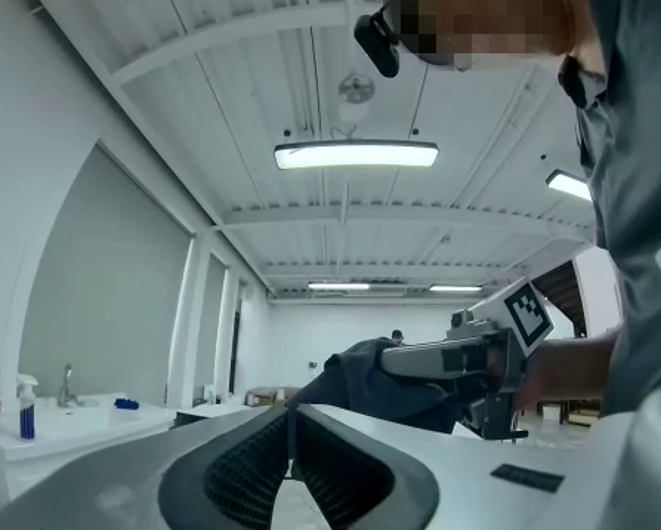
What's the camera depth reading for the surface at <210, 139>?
5.5 feet
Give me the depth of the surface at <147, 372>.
4.7 feet
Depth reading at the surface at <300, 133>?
5.8 feet
